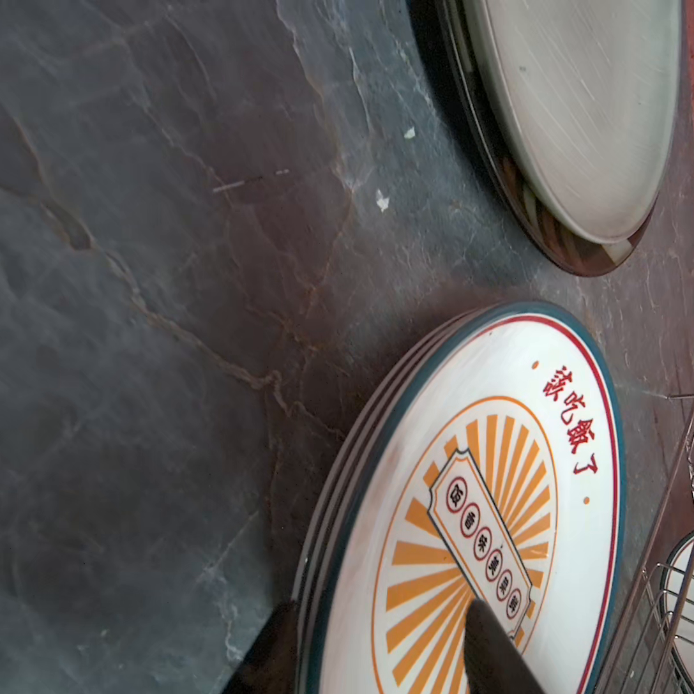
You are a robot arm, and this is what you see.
- Does the top plate located at [579, 62] come before or after the image centre in a right-to-left scan?
- Before
- Which side border of the image, left or right, has less space between it and the top plate located at [579, 62]?
- Right
